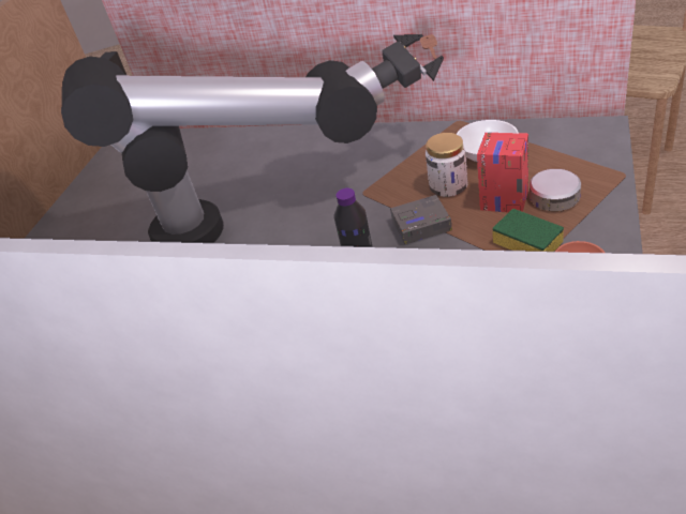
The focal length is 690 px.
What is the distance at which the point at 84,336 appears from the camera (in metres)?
0.762

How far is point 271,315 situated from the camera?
25.97 inches

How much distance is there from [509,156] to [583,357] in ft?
1.928

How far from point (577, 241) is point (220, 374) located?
628mm

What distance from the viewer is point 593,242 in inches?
43.92

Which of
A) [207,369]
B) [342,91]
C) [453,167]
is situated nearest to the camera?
[207,369]

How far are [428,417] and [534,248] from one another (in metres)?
0.468

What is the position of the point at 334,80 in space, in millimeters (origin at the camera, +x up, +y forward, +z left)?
(297, 1167, 14)

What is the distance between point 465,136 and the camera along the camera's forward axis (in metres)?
1.361

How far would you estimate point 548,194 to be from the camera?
1.168 meters

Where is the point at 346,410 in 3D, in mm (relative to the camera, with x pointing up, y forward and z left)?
(-164, 741, -4)

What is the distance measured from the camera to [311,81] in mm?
1175

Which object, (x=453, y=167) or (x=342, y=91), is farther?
(x=453, y=167)

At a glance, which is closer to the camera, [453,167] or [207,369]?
[207,369]

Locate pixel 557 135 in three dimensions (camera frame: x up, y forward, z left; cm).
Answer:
(23.8, 135.4, -42.0)

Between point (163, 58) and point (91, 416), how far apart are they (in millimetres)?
1110

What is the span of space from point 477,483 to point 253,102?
0.694 m

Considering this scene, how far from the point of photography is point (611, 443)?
2.206 ft

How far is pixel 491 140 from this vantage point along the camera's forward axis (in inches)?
45.83

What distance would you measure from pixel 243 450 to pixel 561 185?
0.692 metres

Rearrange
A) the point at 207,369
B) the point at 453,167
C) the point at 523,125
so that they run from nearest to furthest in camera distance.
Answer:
the point at 207,369 < the point at 453,167 < the point at 523,125

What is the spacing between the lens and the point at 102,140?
1.102 metres
